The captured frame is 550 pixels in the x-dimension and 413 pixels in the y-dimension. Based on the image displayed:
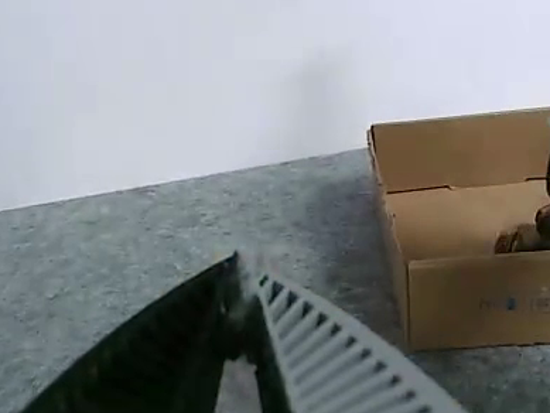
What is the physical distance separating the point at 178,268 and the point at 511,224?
196 millimetres

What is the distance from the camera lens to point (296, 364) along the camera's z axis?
0.331 feet

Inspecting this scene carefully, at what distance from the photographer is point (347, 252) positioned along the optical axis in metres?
0.370

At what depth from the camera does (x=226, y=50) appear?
1.430ft

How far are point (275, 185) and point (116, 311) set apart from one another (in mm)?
151

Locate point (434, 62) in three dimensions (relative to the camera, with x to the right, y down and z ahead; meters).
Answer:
(0.116, -0.104, 0.458)

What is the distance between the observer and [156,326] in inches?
4.28

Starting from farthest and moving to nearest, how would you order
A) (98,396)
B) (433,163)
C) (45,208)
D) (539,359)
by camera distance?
(45,208) → (433,163) → (539,359) → (98,396)

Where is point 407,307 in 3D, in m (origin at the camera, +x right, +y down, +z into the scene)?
(0.059, 0.044, 0.284)

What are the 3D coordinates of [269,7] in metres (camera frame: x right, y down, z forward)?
(-0.004, -0.134, 0.425)

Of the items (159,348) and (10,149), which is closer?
(159,348)

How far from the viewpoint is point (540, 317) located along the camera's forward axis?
283 millimetres

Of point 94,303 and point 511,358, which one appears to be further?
point 94,303

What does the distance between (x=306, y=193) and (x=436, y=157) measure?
9.0cm

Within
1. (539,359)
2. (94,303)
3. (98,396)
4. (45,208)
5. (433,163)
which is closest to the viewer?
(98,396)

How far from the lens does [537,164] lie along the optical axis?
40.6 cm

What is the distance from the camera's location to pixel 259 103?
1.504 ft

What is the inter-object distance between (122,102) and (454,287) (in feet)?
0.893

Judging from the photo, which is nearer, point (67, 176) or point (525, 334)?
point (525, 334)

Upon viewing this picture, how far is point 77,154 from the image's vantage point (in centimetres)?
45.8

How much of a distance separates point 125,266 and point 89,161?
11.3cm

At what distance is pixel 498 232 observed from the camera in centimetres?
36.8
